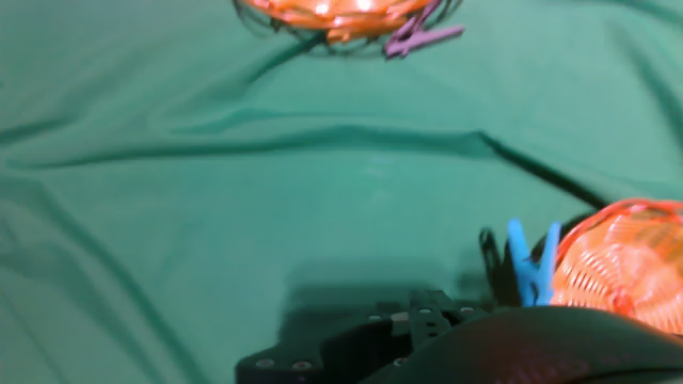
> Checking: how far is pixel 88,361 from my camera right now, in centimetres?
I'd say 31.8 cm.
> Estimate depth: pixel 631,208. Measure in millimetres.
Looks like 294 mm.
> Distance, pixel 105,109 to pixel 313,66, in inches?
I get 5.7 in.
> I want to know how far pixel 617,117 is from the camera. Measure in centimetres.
Pixel 617,117 sits about 33.2 cm away.
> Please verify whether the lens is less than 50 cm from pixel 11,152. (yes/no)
Yes.
